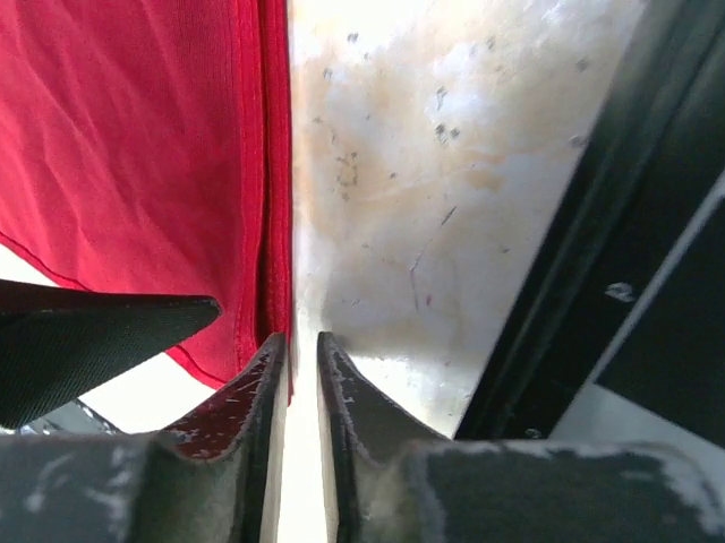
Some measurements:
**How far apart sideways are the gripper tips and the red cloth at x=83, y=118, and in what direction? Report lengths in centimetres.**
Left: 7.9 cm

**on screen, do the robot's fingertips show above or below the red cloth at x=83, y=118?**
Below

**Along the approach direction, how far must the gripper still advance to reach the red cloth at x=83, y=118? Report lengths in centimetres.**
7.5 cm

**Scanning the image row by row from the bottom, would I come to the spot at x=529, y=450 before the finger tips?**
Yes

